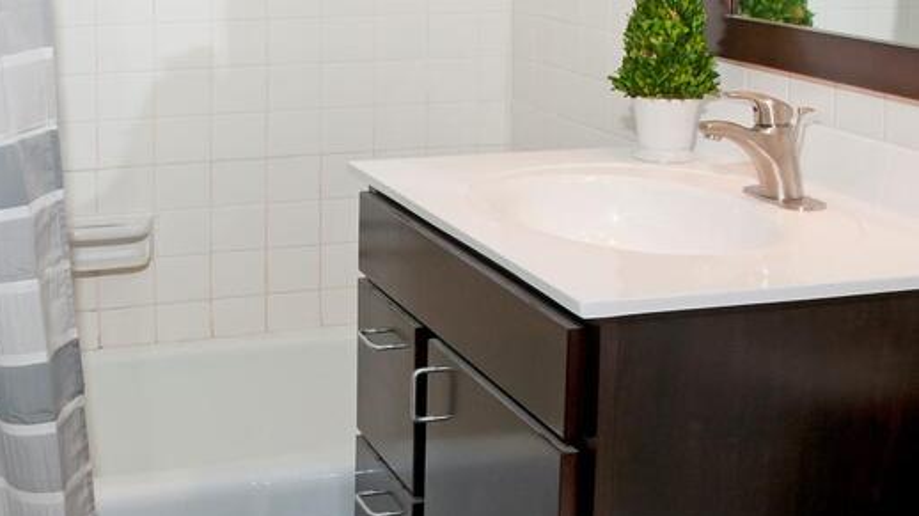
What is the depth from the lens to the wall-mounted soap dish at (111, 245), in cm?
292.2
